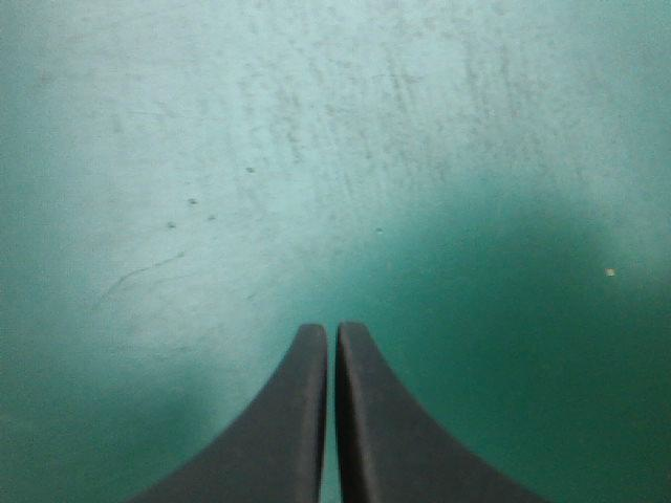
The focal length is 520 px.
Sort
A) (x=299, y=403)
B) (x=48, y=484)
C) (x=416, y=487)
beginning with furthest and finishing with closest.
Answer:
(x=48, y=484)
(x=299, y=403)
(x=416, y=487)

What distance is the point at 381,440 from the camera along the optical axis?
72 millimetres

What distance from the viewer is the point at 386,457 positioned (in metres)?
0.07

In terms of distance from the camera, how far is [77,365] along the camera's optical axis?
197mm

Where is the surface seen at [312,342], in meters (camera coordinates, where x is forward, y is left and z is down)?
(0.105, 0.004, 0.024)

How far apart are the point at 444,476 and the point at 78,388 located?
173mm

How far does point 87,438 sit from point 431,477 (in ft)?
0.56

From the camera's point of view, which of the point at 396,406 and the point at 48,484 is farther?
the point at 48,484

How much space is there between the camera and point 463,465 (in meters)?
0.07

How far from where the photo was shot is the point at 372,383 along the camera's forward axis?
0.09 metres

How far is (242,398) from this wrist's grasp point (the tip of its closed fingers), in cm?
10.8

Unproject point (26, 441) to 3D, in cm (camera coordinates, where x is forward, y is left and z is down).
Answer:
(18.6, 10.8, 7.7)

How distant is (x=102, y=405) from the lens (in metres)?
0.20

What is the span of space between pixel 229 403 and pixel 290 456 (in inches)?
6.05

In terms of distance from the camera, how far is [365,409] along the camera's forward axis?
8.1cm

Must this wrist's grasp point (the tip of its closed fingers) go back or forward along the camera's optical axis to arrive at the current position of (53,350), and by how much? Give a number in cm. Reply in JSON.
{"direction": "forward", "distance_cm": 7.5}

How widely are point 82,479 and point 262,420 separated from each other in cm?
15.0

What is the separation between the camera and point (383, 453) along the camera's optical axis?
0.226 ft

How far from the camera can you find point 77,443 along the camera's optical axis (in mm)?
191

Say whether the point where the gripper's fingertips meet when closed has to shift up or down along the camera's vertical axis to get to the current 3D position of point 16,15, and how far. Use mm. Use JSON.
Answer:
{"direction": "up", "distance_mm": 120}

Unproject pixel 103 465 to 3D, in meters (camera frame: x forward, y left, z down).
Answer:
(0.192, 0.084, 0.088)

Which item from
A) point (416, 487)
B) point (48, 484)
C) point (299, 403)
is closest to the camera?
point (416, 487)

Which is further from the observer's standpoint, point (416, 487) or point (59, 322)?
point (59, 322)

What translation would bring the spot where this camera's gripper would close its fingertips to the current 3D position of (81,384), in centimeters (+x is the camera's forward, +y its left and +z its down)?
(7.6, 9.5, 2.8)

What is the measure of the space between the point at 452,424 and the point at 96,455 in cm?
15.0

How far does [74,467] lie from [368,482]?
16.9cm

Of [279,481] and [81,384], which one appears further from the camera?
[81,384]
